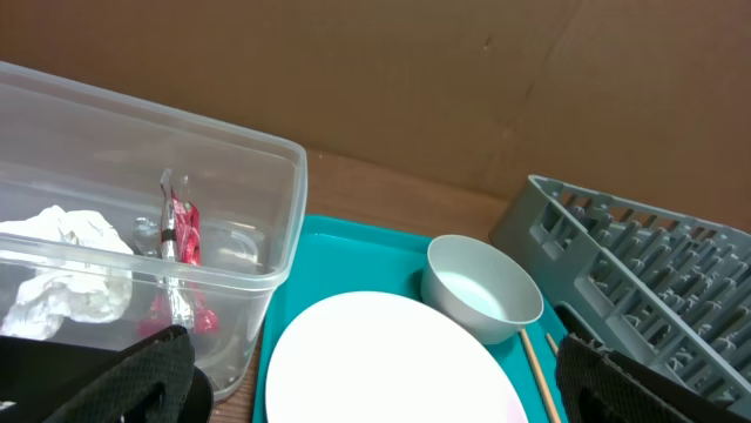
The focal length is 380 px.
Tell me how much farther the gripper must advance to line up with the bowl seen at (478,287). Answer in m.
0.264 m

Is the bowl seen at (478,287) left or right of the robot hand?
right

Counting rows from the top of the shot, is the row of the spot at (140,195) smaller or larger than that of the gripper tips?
smaller

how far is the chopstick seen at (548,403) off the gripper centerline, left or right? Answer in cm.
right: 14.3 cm

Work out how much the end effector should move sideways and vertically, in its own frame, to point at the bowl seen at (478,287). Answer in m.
right: 0.110 m / down: 0.181 m

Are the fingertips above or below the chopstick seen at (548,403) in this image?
above

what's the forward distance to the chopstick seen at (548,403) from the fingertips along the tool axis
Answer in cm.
14.2 cm

